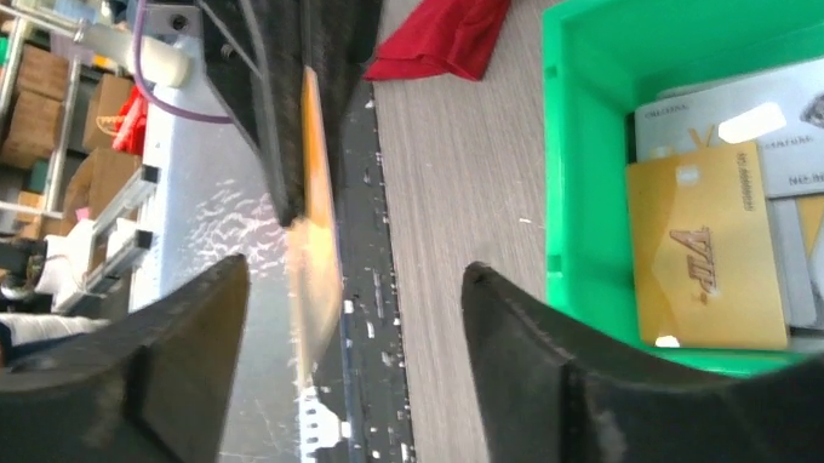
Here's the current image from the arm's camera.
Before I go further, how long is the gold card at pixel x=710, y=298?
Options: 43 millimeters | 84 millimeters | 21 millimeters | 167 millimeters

84 millimeters

